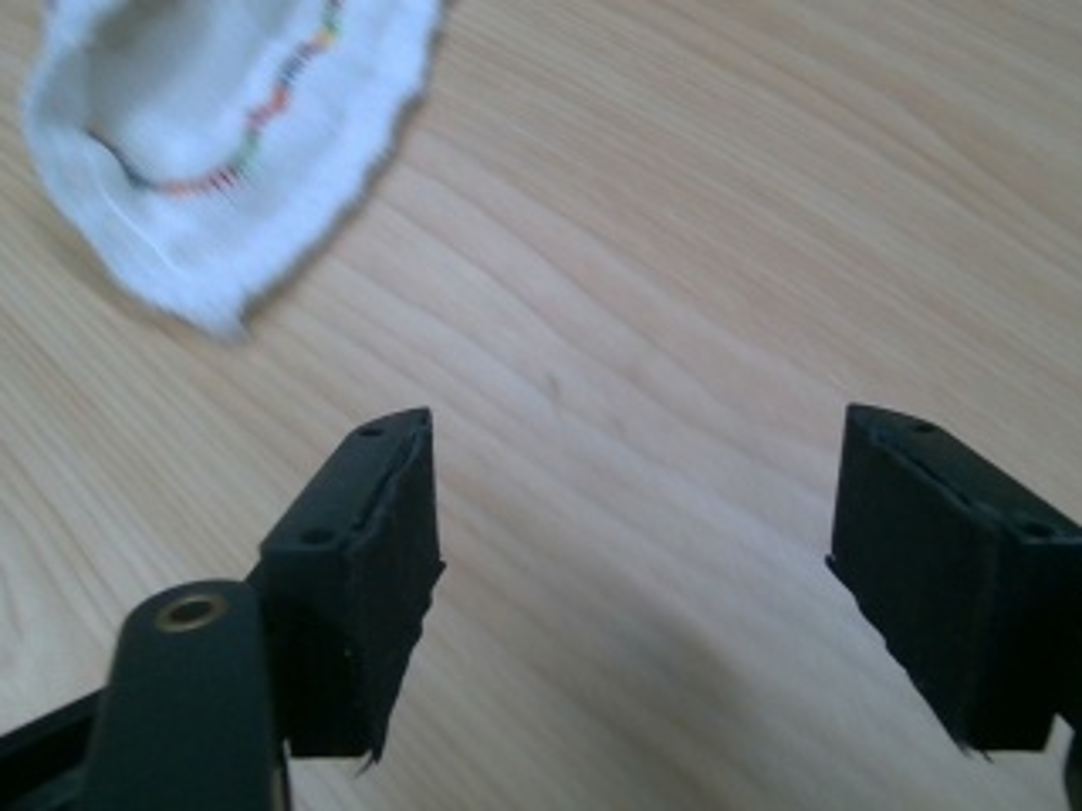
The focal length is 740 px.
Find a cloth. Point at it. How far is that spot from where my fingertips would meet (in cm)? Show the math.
Where the fingertips would meet: at (631, 447), depth ≈ 11.2 cm
Cloth: at (221, 143), depth ≈ 18.6 cm
Forward = object depth - fingertip depth = 18.6 - 11.2 = 7.4 cm
Right of the fingertips ≈ -9.8 cm
Down from the fingertips ≈ -7.3 cm
Straight-line distance = √(forward² + right² + down²) = √(7.4² + (-9.8)² + (-7.3)²) = 14.3 cm
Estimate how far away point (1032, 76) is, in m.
0.214
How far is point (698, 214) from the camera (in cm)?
18.2
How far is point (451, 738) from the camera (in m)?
0.123
